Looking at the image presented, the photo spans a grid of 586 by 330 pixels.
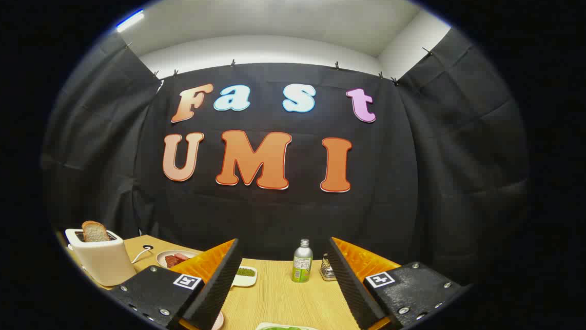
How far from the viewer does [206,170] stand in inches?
32.44

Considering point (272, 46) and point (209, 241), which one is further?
point (272, 46)

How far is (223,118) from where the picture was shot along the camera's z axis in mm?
900

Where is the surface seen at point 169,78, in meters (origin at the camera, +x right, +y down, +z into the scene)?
(-1.123, -0.946, 1.041)

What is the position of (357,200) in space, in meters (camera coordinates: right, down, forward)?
(0.326, 0.199, 0.782)

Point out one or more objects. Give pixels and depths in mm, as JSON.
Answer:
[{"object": "bottle", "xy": [303, 261], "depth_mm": 434}]

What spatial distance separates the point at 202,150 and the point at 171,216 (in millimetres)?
513

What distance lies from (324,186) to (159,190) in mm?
1010

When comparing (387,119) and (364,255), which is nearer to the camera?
(364,255)

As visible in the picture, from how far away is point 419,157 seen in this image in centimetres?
74.5

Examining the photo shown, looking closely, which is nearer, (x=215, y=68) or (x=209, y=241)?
(x=209, y=241)

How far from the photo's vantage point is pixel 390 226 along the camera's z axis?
700 mm

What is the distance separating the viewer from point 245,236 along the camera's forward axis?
742mm

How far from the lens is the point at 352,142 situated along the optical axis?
33.72 inches

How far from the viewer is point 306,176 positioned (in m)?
0.81

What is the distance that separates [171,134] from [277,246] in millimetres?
1023

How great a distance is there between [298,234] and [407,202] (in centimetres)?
59.6

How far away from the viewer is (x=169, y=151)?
2.819 feet
